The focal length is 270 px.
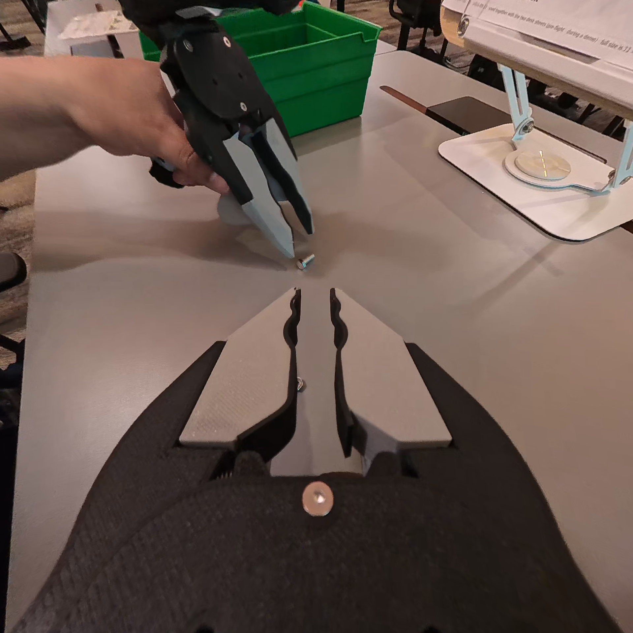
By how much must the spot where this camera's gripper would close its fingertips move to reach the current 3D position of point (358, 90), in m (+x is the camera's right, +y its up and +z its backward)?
(0.065, 0.332, -0.255)

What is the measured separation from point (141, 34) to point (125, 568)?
61.3 cm

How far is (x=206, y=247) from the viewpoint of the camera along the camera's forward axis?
289mm

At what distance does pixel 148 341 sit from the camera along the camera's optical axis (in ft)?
0.750

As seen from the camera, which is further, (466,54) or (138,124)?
(466,54)

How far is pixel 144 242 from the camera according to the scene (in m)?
0.295

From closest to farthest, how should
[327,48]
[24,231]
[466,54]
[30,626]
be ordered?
[30,626] < [327,48] < [24,231] < [466,54]

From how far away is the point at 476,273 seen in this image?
26.1cm

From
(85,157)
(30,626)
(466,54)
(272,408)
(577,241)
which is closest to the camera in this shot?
(30,626)

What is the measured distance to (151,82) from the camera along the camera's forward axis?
0.615 ft

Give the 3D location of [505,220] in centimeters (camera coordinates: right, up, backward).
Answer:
(21.4, 10.9, -30.1)

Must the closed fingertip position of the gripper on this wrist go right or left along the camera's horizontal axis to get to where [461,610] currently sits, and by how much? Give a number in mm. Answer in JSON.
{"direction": "right", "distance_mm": 21}

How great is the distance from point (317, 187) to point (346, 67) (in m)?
0.190

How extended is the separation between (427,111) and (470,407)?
0.563 m

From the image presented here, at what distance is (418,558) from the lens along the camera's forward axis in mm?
43

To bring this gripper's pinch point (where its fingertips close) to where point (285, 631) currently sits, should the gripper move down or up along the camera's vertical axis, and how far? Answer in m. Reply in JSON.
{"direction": "down", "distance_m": 0.057}

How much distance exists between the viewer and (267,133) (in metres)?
0.220

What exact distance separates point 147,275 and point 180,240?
0.179ft

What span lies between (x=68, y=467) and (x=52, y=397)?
6.0 cm

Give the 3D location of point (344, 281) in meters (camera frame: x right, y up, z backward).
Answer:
(0.027, 0.035, -0.259)

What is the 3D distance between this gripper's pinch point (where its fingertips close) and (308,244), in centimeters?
14.9

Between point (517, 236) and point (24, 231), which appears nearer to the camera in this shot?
point (517, 236)

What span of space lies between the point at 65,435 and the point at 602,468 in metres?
0.365

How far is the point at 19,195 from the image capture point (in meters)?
1.649

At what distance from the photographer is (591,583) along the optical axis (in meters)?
0.144

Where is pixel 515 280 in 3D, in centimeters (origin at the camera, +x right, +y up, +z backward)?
(19.0, 3.5, -25.4)

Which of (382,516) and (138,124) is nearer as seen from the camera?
(382,516)
